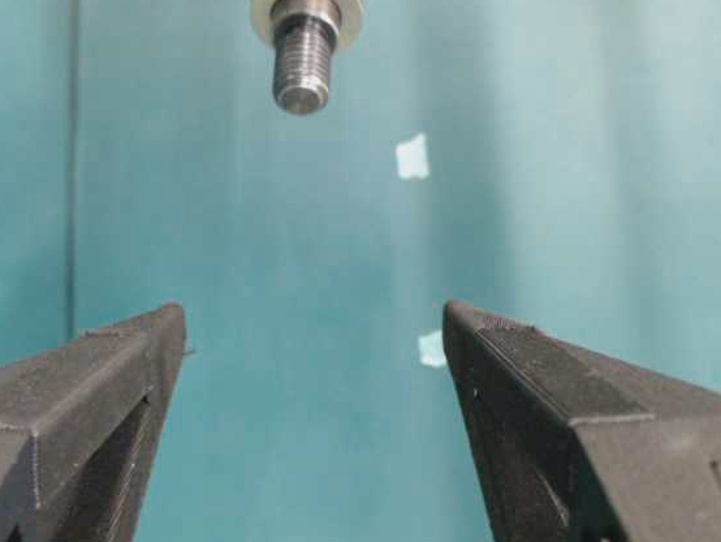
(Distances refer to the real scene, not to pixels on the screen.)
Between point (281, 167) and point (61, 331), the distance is 11cm.
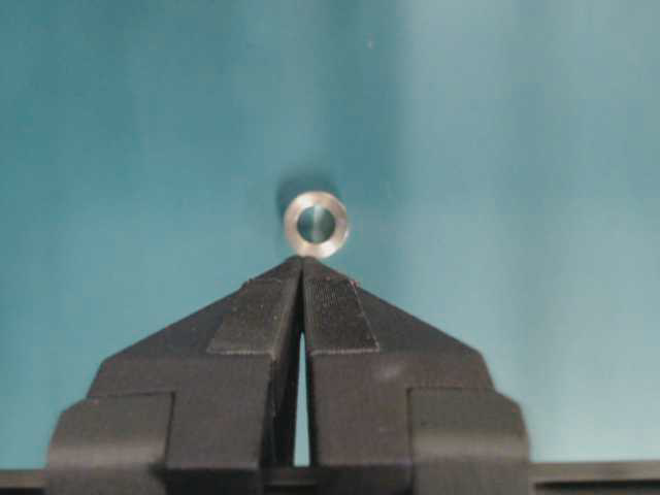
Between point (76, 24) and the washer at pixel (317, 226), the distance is 12cm.
